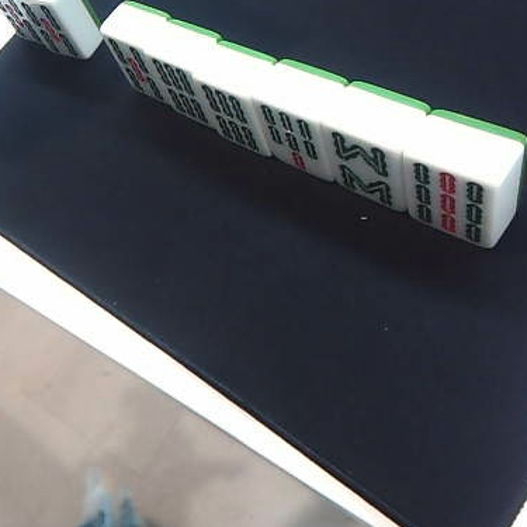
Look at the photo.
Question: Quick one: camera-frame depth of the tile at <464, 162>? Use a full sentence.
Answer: Relative to the camera, the tile at <464, 162> sits at a depth of 0.207 m.

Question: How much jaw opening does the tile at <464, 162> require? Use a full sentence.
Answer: For the tile at <464, 162>, the width is 0.039 m.

